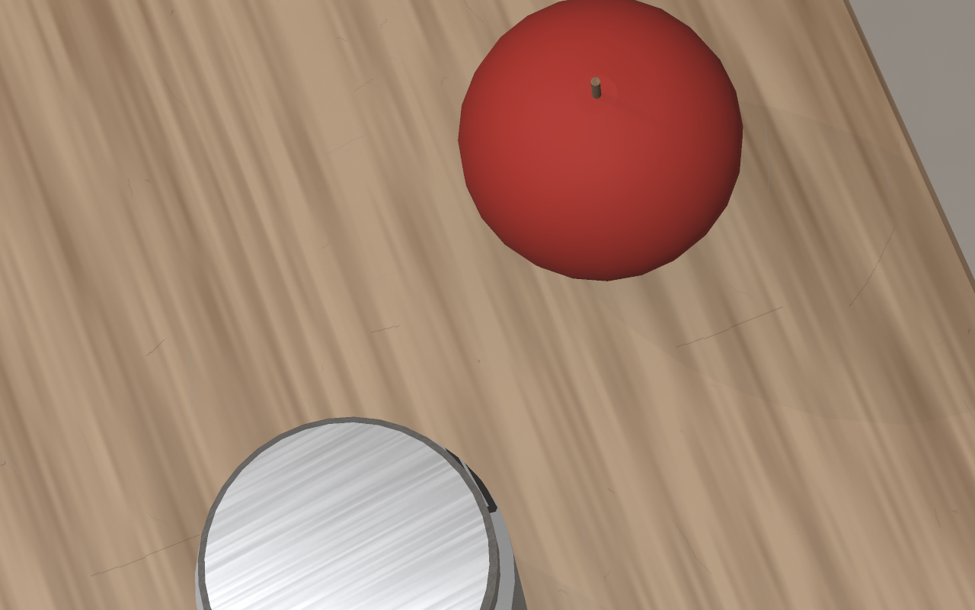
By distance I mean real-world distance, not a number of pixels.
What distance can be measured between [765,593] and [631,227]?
112mm

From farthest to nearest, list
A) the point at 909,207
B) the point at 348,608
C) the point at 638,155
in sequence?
the point at 909,207
the point at 638,155
the point at 348,608

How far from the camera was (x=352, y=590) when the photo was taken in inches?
34.01

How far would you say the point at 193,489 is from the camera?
39.15 inches

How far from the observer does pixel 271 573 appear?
866mm

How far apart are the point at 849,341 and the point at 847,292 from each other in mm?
15

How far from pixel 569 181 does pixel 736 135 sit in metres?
0.053

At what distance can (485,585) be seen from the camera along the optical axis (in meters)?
0.862

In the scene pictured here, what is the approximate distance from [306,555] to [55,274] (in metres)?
0.183

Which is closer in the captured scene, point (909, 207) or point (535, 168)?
point (535, 168)

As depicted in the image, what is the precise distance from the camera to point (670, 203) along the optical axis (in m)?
0.948

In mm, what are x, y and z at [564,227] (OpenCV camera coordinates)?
(21, -21, 950)

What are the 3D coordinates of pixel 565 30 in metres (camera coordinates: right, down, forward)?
(0.021, -0.075, 0.954)

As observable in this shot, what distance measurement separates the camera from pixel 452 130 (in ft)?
3.347

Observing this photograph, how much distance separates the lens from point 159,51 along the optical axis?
40.66 inches

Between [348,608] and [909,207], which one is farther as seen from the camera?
[909,207]

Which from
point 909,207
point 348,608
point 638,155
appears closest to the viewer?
point 348,608

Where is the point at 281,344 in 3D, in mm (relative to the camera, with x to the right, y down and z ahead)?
(-60, 11, 1005)

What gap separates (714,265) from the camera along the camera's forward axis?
1.004 m

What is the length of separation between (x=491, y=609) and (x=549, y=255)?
13.1 centimetres

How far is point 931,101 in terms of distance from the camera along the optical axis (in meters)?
1.867

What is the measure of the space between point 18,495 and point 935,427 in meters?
0.262

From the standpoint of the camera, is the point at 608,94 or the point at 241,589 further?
the point at 608,94
